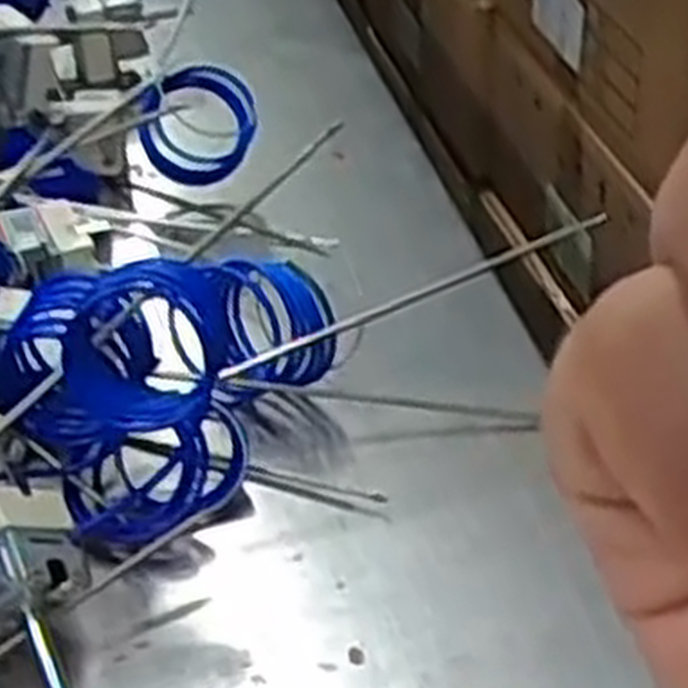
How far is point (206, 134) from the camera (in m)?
0.525
